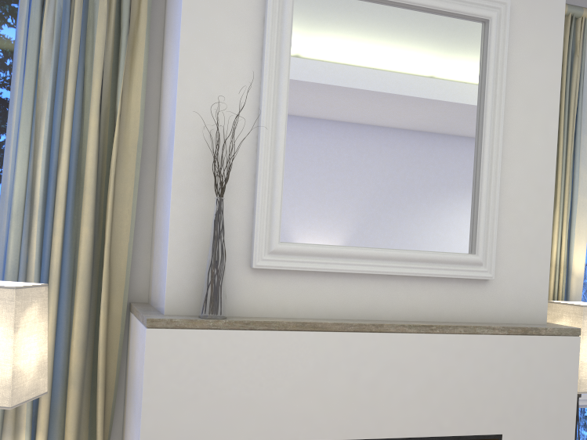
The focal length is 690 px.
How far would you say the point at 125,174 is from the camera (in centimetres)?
228

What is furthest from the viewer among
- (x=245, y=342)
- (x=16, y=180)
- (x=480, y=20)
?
(x=480, y=20)

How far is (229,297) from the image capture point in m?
2.05

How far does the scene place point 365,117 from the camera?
2.20 meters

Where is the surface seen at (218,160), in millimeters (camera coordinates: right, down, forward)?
(-222, -176, 2055)

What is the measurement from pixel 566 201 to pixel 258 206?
1.44 m

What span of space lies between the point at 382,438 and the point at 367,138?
0.93 m

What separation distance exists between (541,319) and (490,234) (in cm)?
37

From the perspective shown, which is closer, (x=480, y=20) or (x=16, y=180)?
(x=16, y=180)

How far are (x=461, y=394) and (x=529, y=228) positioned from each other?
0.63 meters

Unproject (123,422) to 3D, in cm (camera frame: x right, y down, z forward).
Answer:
(-57, 68, 230)

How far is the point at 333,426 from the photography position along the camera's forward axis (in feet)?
6.71

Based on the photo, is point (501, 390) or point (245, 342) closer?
point (245, 342)

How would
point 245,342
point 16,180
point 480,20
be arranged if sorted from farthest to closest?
point 480,20, point 16,180, point 245,342

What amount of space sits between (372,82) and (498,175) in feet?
1.75

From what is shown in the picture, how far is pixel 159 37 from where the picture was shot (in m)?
2.39

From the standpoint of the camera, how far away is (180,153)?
2020 millimetres

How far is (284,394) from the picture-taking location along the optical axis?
200cm

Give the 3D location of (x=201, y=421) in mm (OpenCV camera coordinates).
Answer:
(-257, 565, 1920)

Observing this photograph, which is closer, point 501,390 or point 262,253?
point 262,253

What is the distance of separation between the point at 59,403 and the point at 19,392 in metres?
0.42

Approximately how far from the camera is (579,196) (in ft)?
9.33

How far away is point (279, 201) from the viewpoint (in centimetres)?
207
